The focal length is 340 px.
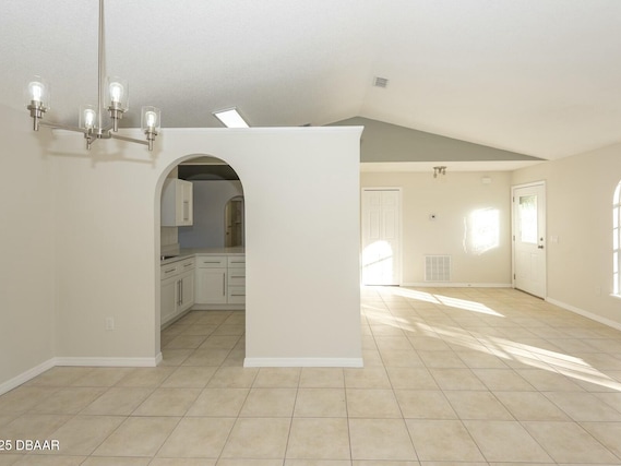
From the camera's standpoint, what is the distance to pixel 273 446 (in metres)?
2.18

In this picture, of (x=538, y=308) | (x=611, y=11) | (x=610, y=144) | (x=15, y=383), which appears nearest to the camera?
(x=611, y=11)

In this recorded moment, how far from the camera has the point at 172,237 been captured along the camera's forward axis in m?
5.88

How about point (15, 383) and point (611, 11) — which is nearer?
point (611, 11)

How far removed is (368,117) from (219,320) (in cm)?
423

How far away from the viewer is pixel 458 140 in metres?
5.92

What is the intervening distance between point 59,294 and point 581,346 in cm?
559

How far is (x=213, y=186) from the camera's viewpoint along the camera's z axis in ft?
23.2

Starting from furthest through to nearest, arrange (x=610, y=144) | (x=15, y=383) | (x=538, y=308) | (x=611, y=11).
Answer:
(x=538, y=308), (x=610, y=144), (x=15, y=383), (x=611, y=11)

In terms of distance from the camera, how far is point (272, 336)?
3.40m

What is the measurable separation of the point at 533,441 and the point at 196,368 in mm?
2833

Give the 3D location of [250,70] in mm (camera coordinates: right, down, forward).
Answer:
(-577, -1573, 3301)

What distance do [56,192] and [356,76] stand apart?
139 inches

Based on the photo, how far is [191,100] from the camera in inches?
143

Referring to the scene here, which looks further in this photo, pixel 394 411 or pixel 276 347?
pixel 276 347

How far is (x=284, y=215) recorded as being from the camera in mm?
3373

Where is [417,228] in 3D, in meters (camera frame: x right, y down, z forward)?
(2.29, -0.10, 7.18)

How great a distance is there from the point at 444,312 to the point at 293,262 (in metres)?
3.04

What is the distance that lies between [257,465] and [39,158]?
326 cm

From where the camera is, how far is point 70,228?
11.2 feet

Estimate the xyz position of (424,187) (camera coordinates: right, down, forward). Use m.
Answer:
(2.42, -0.98, 7.16)

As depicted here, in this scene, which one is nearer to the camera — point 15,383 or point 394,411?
point 394,411

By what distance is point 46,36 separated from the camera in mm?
2272
